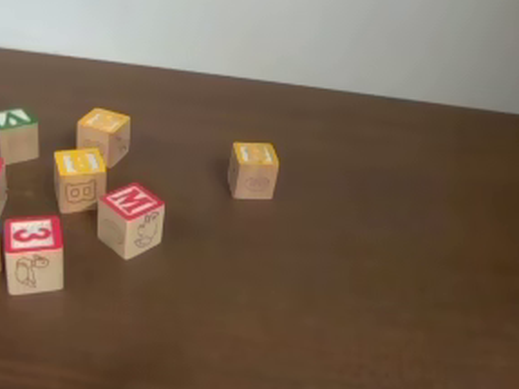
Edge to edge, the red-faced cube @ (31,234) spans 1 inch.
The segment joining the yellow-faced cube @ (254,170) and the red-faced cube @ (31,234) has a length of 7 inches.
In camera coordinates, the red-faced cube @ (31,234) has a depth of 13 inches.
